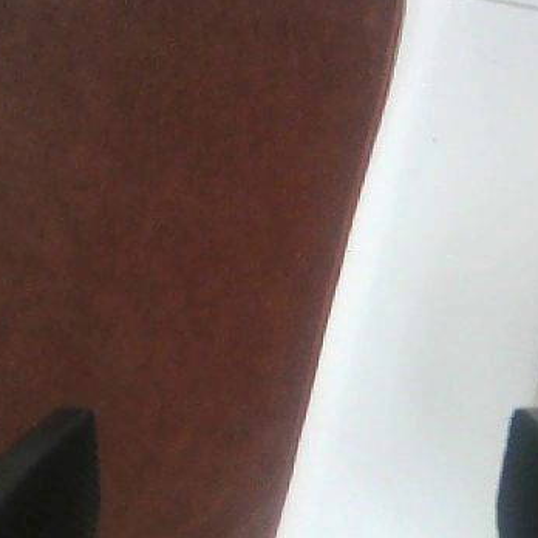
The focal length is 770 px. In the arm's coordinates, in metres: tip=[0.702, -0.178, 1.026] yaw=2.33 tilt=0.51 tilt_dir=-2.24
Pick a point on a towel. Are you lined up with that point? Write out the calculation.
Towel: at (68, 231)
Going straight down, the gripper lands at: (326, 401)
Gap right in the picture ≈ -0.133 m
Gap up in the picture ≈ 0.086 m
Picture right, in the arm's axes = (cos(yaw), sin(yaw)) = (cos(2.33), sin(2.33)) = (-0.688, 0.725)
Picture up, in the arm's axes = (-sin(yaw), cos(yaw)) = (-0.725, -0.688)
Move = gap right × picture right + gap up × picture up = -0.133 × (-0.688, 0.725) + 0.086 × (-0.725, -0.688) = (0.029, -0.156) m
Target = tip + move = (0.702, -0.178) + (0.029, -0.156) = (0.731, -0.334) m
Length of the move = √(0.029² + (-0.156)²) = 0.159 m
Lined up (within 0.02 m)? 0.159 ≥ 0.02, so no
